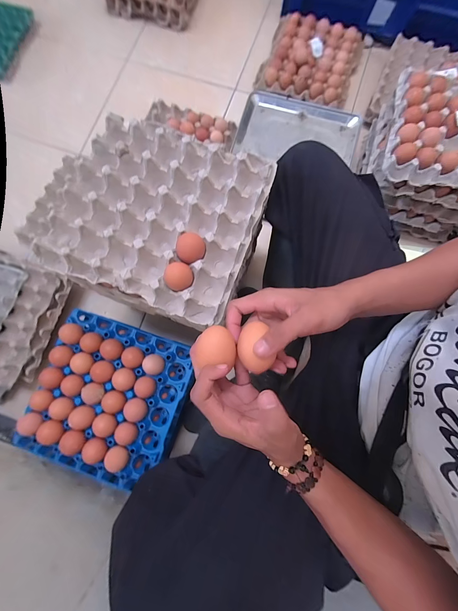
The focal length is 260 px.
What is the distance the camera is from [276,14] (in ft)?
2.990

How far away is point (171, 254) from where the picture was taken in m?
0.380

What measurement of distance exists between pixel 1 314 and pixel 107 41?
1052 millimetres

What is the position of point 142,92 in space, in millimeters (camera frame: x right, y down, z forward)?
(-304, -746, 898)

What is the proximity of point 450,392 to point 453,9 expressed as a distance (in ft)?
3.881

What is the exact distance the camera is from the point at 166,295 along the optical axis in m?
0.390

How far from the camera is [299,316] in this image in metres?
0.238

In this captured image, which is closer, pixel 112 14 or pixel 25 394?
pixel 25 394

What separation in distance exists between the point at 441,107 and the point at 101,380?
0.936 metres

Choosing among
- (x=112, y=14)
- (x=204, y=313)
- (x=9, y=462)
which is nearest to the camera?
(x=204, y=313)

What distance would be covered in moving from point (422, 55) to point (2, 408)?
62.23 inches

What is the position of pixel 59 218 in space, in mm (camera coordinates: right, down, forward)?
(-261, -135, 394)

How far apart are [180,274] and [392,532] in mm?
376

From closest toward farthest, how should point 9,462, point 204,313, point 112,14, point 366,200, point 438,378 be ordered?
point 438,378, point 204,313, point 366,200, point 9,462, point 112,14

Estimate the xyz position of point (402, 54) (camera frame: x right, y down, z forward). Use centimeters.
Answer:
(52.6, -75.8, 77.4)

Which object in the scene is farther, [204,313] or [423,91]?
[423,91]

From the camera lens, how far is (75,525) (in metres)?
0.430

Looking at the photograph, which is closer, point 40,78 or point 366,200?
point 366,200

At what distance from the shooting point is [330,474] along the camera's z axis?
271 mm

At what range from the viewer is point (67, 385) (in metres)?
0.500

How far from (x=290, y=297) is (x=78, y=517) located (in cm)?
53.6

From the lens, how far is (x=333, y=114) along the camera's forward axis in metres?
0.715

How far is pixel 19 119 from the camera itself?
841 millimetres
